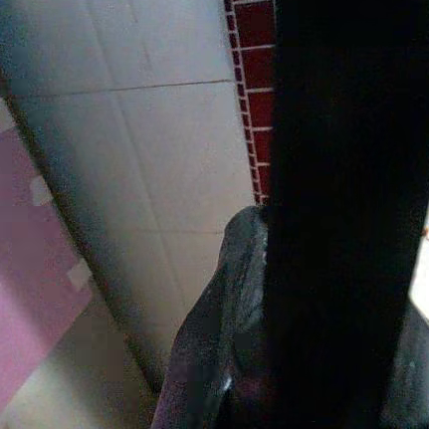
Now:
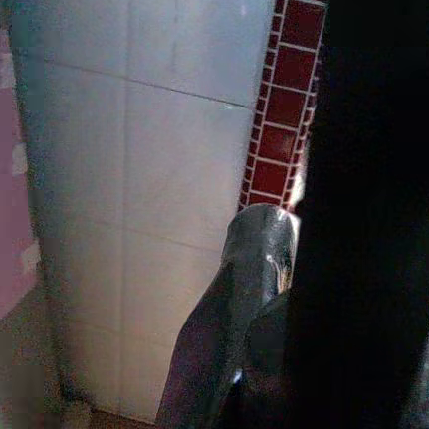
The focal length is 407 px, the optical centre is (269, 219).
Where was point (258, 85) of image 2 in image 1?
[230, 54]
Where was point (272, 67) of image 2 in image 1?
[235, 30]
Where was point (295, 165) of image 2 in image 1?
hidden
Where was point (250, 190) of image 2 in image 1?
[257, 163]
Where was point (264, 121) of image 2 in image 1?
[246, 90]
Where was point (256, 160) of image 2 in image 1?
[252, 132]
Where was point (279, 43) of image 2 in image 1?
[233, 3]
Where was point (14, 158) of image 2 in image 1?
[34, 191]
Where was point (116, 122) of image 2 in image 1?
[120, 133]
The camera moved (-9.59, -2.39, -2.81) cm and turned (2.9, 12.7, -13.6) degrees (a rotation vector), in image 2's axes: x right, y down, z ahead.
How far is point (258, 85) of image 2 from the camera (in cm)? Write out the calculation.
Match in image 1: (230, 54)
Lens distortion: small
Without the rotation = (230, 54) rotated by (-2.9, -12.7, 13.6) degrees = (177, 57)
Parallax in x = 177 − 258 = -81 px
Pixels from centre = 177 − 269 = -92 px
Depth = (focal length × move right − pixels from centre × move ahead) / parallax = (407 × (-9.59) − (-92) × (-2.81)) / (-81) = (-3903.13 − 258.52) / (-81) = -4161.65 / (-81) = 51.4 cm
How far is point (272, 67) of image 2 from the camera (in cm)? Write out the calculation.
Match in image 1: (235, 30)
Lens distortion: small
Without the rotation = (235, 30) rotated by (-2.9, -12.7, 13.6) degrees = (188, 36)
Parallax in x = 188 − 272 = -84 px
Pixels from centre = 188 − 269 = -81 px
Depth = (focal length × move right − pixels from centre × move ahead) / parallax = (407 × (-9.59) − (-81) × (-2.81)) / (-84) = (-3903.13 − 227.61) / (-84) = -4130.74 / (-84) = 49.2 cm
